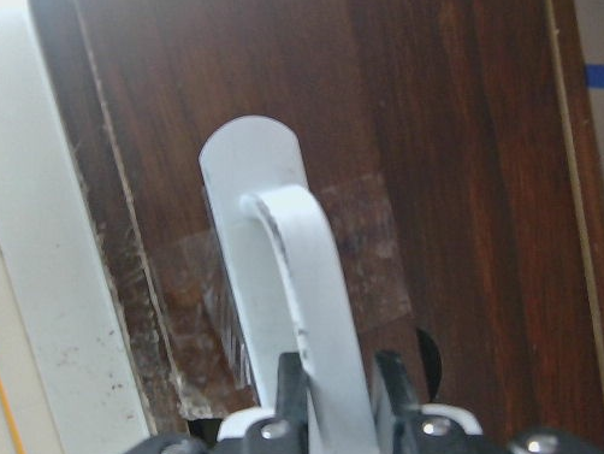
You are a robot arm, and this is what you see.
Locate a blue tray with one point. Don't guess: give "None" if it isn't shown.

None

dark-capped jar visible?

No.

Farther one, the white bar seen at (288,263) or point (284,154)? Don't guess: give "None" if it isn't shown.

point (284,154)

